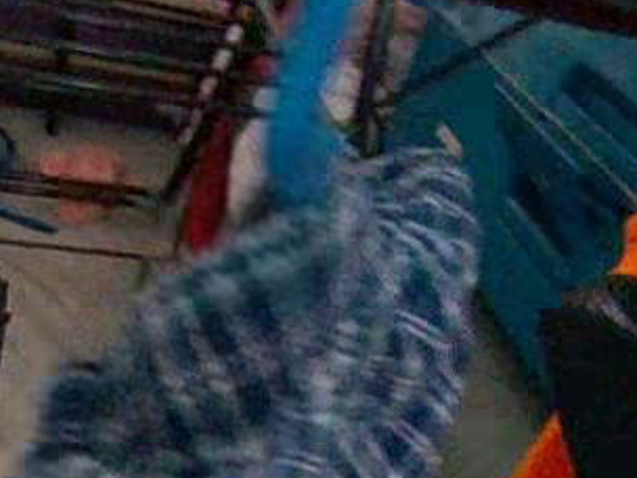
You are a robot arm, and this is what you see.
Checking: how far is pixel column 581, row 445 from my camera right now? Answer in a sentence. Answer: The distance between the lens and pixel column 581, row 445 is 9.7 centimetres.
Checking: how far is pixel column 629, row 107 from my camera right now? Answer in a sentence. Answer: The distance between the lens and pixel column 629, row 107 is 71.7 centimetres.
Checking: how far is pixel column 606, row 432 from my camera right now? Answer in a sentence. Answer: The distance between the lens and pixel column 606, row 432 is 9.1 centimetres.
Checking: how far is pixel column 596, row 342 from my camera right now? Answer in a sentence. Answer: The distance between the lens and pixel column 596, row 342 is 9.3 centimetres.
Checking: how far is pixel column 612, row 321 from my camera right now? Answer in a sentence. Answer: The distance between the lens and pixel column 612, row 321 is 9.0 centimetres.
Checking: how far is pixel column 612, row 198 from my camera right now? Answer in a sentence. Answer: The distance between the lens and pixel column 612, row 198 is 70.5 centimetres.
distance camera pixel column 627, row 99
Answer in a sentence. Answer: Pixel column 627, row 99 is at a depth of 72.2 centimetres.
